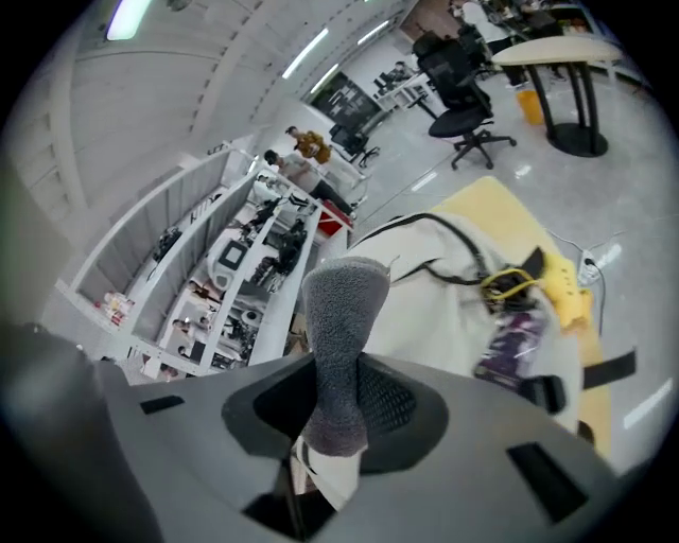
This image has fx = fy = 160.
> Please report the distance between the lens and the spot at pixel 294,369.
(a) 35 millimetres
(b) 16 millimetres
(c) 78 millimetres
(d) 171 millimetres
(c)
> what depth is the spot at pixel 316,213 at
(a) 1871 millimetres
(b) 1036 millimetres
(a)
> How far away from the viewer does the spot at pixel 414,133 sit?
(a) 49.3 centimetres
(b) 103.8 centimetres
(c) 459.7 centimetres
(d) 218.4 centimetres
(d)
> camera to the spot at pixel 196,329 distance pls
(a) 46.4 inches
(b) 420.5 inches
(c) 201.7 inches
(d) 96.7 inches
(d)
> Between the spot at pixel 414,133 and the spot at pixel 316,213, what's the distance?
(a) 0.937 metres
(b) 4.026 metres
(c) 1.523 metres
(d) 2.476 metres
(d)
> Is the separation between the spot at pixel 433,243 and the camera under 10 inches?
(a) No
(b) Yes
(b)
